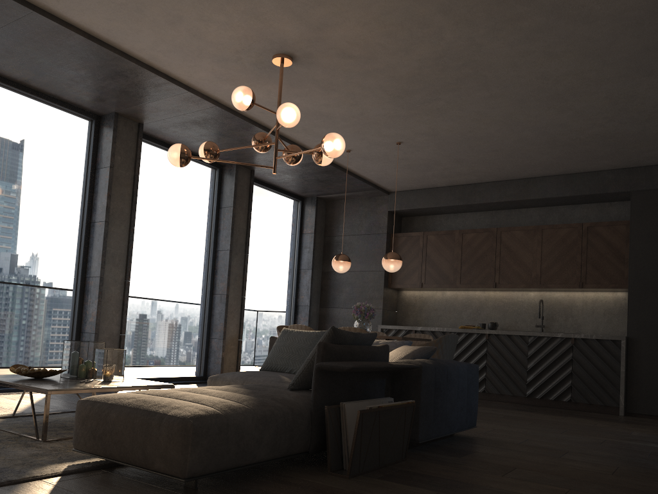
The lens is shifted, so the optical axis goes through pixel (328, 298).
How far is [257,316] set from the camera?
339 inches

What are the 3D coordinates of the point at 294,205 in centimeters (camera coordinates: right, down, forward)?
(-57, -154, 933)

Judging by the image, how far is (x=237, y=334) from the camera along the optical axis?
785 cm

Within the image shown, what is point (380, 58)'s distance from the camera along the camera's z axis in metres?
4.74

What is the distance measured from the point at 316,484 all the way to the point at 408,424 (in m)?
0.86

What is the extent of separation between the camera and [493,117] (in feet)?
19.0

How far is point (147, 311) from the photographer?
22.7 feet

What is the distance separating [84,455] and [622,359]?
242 inches

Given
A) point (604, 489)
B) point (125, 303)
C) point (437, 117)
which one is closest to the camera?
point (604, 489)

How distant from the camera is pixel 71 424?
383cm

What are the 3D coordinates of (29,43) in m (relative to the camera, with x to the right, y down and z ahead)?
(-2.51, -2.14, 4.75)

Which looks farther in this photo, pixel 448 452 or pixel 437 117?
pixel 437 117

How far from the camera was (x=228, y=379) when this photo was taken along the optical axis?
15.3 ft

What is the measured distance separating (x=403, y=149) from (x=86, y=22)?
12.4 feet

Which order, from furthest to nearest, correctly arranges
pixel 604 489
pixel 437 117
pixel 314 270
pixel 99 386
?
pixel 314 270 → pixel 437 117 → pixel 99 386 → pixel 604 489

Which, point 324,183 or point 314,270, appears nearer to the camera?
point 324,183

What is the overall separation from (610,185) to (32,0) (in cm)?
652

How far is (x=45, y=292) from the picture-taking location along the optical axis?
5856 millimetres

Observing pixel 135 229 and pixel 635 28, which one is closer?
pixel 635 28

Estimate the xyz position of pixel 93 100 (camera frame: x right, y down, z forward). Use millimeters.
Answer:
(-2444, -2057, 5888)

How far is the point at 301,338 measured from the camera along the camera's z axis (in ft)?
16.6

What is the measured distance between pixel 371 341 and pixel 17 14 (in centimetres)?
365

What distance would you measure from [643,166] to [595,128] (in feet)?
4.99
